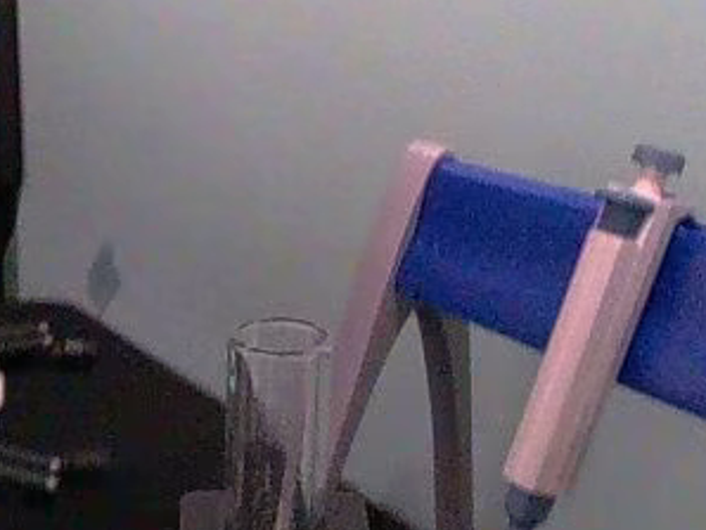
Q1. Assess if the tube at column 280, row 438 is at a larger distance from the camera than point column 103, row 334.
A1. Nope.

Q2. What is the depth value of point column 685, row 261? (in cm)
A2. 36.3 centimeters.

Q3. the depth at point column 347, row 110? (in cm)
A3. 64.7 centimeters.

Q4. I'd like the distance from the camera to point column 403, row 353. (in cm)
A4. 63.6 centimeters.

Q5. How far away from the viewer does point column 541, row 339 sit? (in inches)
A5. 15.9 inches.

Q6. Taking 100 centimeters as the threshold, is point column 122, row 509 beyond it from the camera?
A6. Nope.

